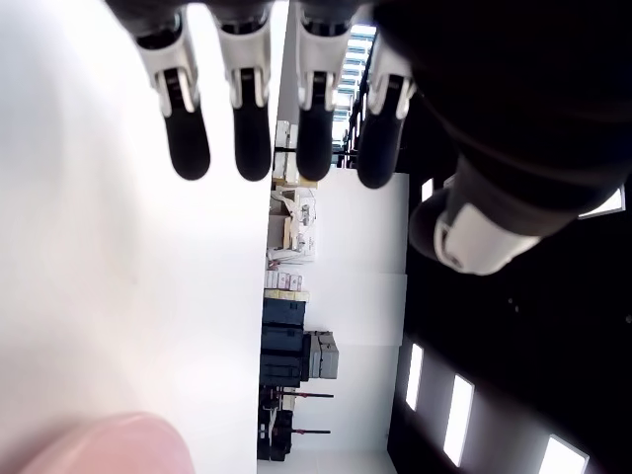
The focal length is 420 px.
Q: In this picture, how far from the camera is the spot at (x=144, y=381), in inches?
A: 6.1 inches
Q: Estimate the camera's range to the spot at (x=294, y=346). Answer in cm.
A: 344.4 centimeters
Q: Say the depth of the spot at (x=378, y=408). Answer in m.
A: 4.088 meters
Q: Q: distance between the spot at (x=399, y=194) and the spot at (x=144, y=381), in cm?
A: 411.5 centimeters
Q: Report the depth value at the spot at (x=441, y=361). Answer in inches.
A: 132.9 inches
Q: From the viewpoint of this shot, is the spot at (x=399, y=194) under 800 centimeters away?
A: yes
